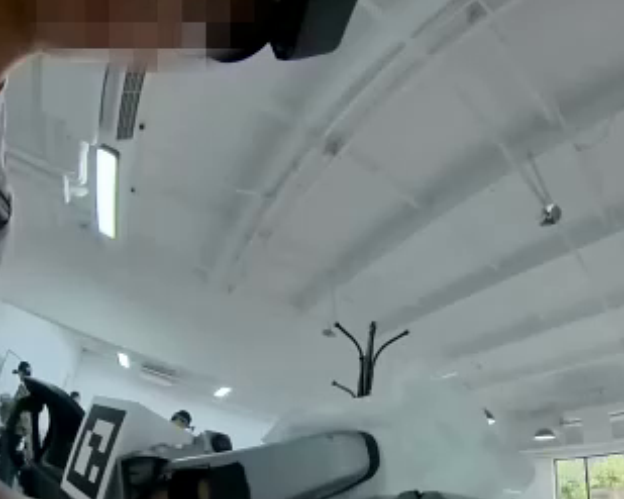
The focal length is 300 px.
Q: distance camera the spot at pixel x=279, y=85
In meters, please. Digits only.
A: 2.79
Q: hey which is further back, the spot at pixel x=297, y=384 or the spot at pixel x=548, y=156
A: spot at pixel x=297, y=384
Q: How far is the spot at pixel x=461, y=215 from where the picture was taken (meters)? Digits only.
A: 3.38
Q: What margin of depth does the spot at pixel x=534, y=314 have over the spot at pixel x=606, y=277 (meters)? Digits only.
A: 1.04
